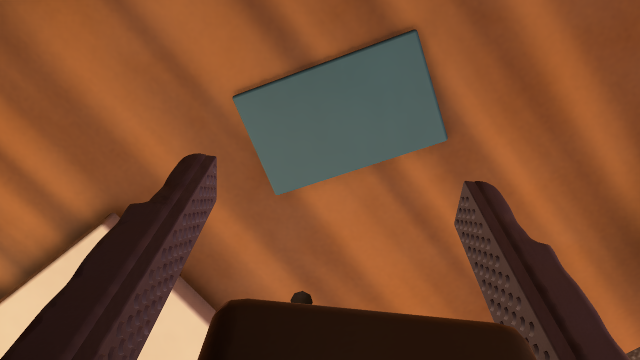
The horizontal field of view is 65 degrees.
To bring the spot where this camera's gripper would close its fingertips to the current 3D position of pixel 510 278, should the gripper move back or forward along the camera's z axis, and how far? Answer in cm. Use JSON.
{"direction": "back", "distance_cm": 5.0}

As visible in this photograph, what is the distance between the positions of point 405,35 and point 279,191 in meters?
0.096

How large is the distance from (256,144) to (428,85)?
0.282 ft

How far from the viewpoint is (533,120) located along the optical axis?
23.7 cm

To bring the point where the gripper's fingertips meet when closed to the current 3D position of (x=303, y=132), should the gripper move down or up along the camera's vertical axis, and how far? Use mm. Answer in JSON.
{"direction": "up", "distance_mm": 26}

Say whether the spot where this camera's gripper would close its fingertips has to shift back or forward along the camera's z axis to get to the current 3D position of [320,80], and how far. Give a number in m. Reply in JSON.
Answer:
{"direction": "forward", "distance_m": 0.062}

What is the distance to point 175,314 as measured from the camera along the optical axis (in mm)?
274

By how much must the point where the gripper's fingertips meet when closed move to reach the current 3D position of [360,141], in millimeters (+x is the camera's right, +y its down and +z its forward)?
(14, -22, 73)

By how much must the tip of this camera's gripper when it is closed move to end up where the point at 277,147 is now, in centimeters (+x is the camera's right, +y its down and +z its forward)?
(-2.7, -1.9, 7.6)

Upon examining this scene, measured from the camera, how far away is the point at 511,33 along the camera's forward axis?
0.222 metres

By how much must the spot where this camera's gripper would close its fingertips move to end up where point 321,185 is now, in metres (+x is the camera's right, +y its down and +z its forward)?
(-0.005, -0.001, 0.087)

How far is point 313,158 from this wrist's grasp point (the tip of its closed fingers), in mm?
80

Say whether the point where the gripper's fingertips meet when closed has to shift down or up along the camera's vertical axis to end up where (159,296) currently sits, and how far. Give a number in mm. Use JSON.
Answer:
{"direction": "down", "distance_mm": 23}

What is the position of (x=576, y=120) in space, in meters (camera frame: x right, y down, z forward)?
(0.121, -0.028, 0.236)

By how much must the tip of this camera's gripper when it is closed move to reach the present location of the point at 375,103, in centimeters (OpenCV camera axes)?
(2.0, -3.9, 6.5)

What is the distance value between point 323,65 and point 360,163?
0.167 ft

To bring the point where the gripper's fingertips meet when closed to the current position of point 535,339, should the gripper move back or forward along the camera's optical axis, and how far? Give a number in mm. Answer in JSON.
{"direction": "back", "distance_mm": 66}

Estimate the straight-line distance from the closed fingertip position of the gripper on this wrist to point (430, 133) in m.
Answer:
0.088

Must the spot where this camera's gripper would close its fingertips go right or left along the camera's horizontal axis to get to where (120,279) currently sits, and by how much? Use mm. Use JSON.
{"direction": "left", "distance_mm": 46}

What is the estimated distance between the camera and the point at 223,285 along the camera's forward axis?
0.283 meters
